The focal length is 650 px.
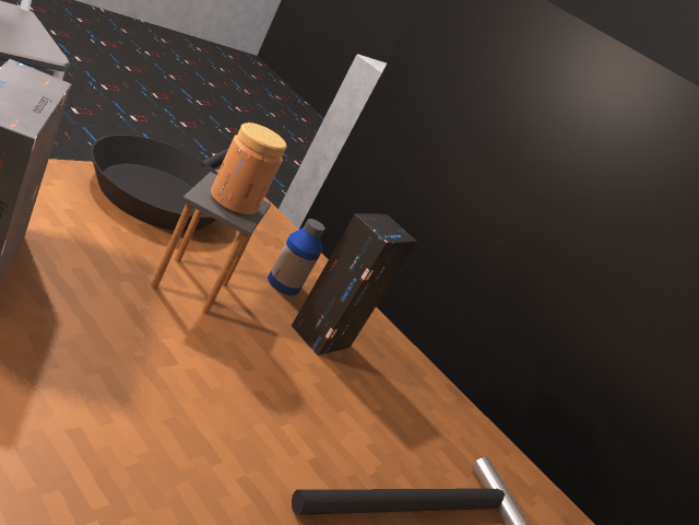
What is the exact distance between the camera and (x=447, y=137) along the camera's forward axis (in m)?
1.36

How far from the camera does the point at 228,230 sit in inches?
43.57

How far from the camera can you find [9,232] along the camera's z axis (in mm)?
665

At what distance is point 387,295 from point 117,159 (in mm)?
661

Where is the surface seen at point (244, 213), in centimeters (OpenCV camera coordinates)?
(-13.5, -6.2, 83.5)

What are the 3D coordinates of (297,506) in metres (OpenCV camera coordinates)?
(-0.054, 0.254, 0.676)

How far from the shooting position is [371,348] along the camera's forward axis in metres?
1.02

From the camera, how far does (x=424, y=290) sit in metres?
1.42

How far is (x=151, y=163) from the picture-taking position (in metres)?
1.15

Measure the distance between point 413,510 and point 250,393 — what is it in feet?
0.78

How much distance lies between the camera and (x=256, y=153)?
0.80 meters

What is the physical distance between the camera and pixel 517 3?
4.097ft

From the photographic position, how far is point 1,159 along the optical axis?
610 millimetres

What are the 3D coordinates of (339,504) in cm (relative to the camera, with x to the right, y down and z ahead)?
(-1.1, 25.8, 69.2)
